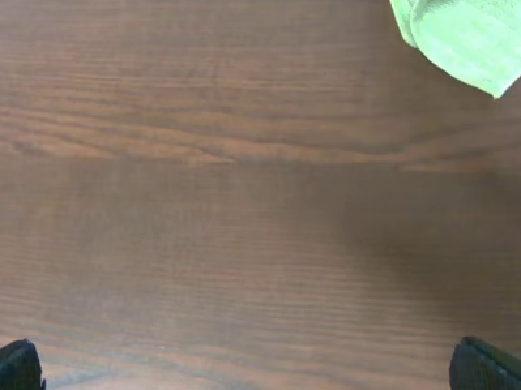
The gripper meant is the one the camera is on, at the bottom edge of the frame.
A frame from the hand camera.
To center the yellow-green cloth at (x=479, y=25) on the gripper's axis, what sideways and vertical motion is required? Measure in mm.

202 mm to the right, then 72 mm up

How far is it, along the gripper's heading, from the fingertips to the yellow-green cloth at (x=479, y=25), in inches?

roughly 12.6 in

